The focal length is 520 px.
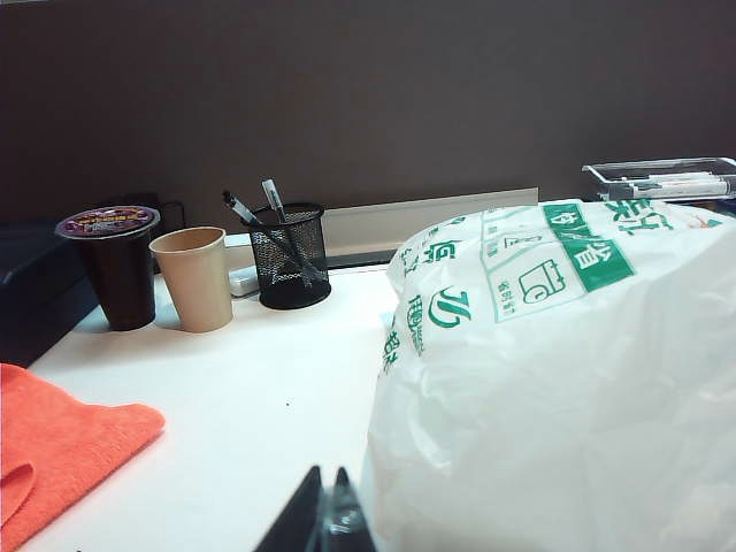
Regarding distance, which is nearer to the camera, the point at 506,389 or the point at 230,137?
the point at 506,389

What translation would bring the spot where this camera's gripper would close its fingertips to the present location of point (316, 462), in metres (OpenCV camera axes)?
(-0.032, 0.087, 0.256)

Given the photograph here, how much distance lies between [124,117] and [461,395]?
64.3 cm

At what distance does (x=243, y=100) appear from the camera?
0.692 metres

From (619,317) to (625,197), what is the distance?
0.476m

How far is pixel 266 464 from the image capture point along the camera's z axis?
355 millimetres

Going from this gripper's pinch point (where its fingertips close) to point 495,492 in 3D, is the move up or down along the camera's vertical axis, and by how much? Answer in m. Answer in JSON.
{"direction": "down", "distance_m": 0.049}

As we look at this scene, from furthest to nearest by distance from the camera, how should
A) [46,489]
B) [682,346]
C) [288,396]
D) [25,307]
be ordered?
1. [25,307]
2. [288,396]
3. [46,489]
4. [682,346]

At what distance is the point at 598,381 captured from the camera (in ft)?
0.711

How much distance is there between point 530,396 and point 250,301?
0.435m

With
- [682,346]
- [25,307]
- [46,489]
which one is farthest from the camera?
[25,307]

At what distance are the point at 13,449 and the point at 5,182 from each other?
478 millimetres

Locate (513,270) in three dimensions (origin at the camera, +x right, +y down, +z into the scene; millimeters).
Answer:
(72, -4, 279)

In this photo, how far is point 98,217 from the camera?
21.28 inches

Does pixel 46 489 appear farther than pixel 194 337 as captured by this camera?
No

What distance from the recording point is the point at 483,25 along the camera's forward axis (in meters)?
0.678

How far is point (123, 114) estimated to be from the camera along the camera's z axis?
0.687 meters

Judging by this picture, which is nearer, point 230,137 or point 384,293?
point 384,293

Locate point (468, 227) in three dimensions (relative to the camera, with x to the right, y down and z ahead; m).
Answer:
(0.065, -0.036, 0.373)

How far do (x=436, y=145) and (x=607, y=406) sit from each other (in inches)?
22.54

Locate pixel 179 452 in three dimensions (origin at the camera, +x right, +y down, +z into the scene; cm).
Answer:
(-14.1, 12.5, 37.4)

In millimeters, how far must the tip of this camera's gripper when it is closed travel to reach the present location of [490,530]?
140

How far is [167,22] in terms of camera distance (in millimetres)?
649

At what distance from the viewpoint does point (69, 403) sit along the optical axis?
432 millimetres

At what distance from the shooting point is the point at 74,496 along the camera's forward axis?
33.5 cm

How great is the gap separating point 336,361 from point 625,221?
10.41 inches

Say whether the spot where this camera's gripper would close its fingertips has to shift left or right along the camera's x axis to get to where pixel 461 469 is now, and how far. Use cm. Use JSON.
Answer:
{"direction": "right", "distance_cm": 4.4}
